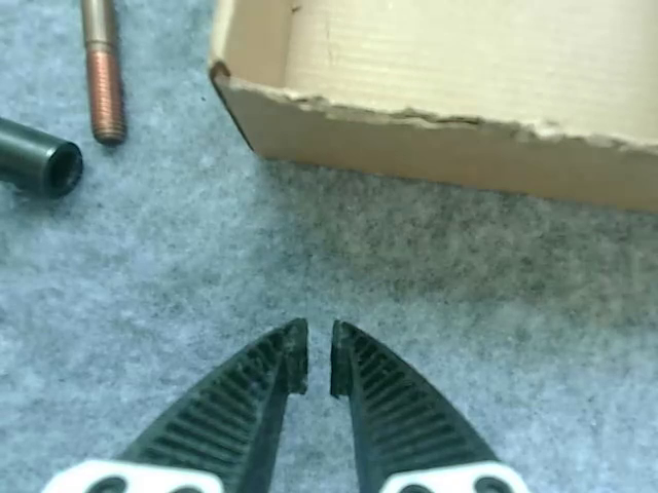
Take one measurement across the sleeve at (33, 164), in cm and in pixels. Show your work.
True size ≈ 1.8 cm
Endpoints: (24, 191), (45, 133)
Apparent size = √((45 - 24)² + (191 - 133)²) = 62 px
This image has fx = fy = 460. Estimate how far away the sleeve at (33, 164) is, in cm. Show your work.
Depth = focal length × true size / apparent size = 460 × 1.8 / 62 = 13.4 cm
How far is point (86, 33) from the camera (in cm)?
14.5
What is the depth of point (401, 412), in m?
0.09
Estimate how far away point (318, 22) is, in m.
0.15
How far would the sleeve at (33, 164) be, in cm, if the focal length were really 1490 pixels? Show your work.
Depth = focal length × true size / apparent size = 1490 × 1.8 / 62 = 43.3 cm
